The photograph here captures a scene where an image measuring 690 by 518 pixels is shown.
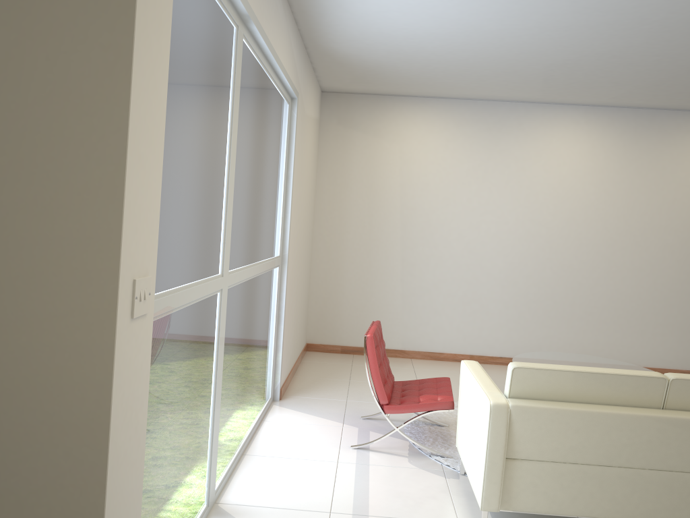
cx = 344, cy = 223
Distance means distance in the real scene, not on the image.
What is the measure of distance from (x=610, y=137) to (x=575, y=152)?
0.45 meters

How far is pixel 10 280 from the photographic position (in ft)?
4.97

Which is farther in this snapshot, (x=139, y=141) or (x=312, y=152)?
(x=312, y=152)

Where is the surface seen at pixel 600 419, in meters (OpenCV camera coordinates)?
(1.26, 0.96, 2.95)

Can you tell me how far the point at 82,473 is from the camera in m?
1.50

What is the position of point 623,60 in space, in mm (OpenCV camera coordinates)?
(2492, -1460, 5335)

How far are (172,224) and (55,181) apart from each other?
85 centimetres

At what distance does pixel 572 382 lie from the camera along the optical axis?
301 centimetres

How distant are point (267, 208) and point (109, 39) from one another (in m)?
2.93

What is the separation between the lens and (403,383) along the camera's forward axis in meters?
4.81

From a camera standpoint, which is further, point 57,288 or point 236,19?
point 236,19

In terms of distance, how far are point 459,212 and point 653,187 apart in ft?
7.65

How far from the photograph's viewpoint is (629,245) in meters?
7.15

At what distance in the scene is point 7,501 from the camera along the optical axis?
1.51 meters

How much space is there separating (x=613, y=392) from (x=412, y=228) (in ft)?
14.3

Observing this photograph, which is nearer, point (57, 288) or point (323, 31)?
point (57, 288)

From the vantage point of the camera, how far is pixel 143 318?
1.68 meters

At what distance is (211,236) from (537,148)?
5.30 metres

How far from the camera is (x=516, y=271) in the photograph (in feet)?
23.7

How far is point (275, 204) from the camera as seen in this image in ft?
15.6

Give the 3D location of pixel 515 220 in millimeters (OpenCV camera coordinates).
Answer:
(2058, -34, 7216)

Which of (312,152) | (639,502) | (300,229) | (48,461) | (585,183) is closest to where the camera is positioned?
(48,461)

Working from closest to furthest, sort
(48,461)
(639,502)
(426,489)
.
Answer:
(48,461), (639,502), (426,489)
